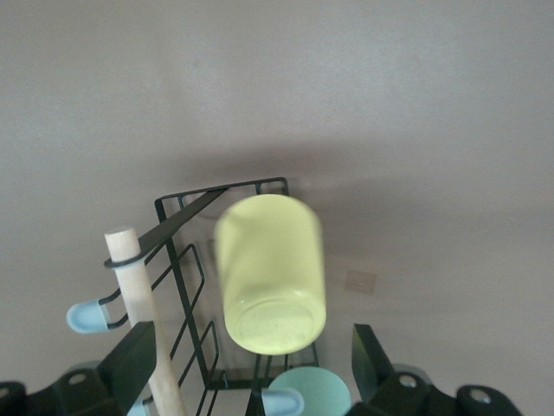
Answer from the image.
What's the range from the camera to the spot at pixel [190, 295] (centimetres)? Just the number.
Answer:
36.4
Between the spot at pixel [222, 360] and the spot at pixel [301, 169], which is further from where the shot was taken?
Answer:
spot at pixel [222, 360]
What's the distance to the spot at pixel [80, 39] from the camera position (centimetres)? Just the number.
Answer:
30.6
Guess how far the spot at pixel [91, 18] is from the lens. Report lengths in centimetres. Just the number.
Answer:
30.0
Please give distance of the spot at pixel [301, 169] from the spot at pixel [91, 18]. Report lengths in centimetres. Just the number.
Answer:
23.5
Say the depth of the spot at pixel [103, 25]. Report lengths in centimetres. Just the number.
Answer:
30.1
The spot at pixel [172, 380] is how far from the camera (centimetres)? Just the number.
Answer:
17.8
What's the as-the-crow-flies distance from the spot at pixel [222, 360] to the spot at pixel [103, 25] (centimetres)? Just the number.
Answer:
36.1
